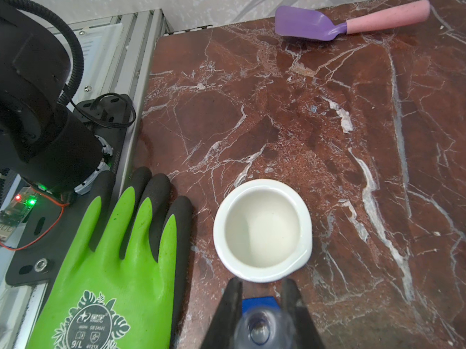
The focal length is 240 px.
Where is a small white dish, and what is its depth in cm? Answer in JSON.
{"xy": [263, 225], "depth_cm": 20.5}
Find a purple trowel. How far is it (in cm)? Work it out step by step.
Position in the image: (297, 21)
Opposite edges: (275, 24), (427, 17)
Size in pixels = √((427 - 275)² + (24 - 17)²) = 152 px
Physical size ≈ 19.9 cm
Depth = focal length × physical size / size in pixels = 240 × 19.9 / 152 = 31.4 cm
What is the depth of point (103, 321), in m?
0.166
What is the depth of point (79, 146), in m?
0.216
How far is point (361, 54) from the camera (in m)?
0.321
